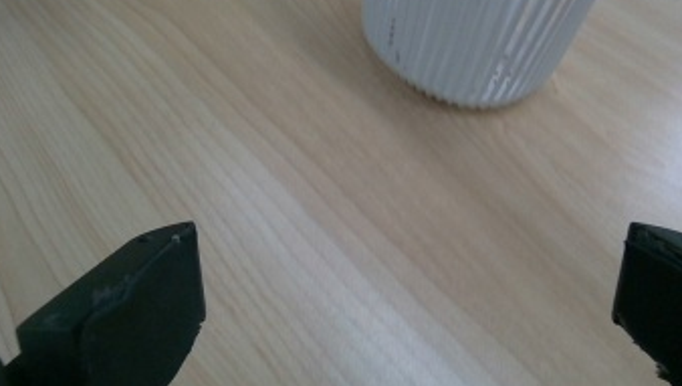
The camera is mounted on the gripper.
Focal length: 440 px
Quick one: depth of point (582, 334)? 0.180 m.
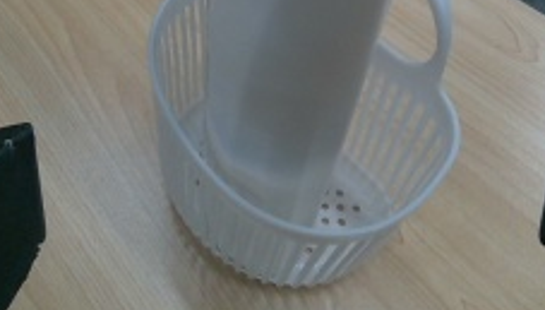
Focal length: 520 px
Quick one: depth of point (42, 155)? 0.278 m.
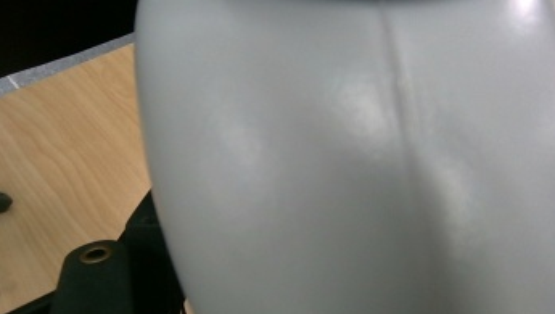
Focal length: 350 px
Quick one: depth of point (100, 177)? 0.377 m.
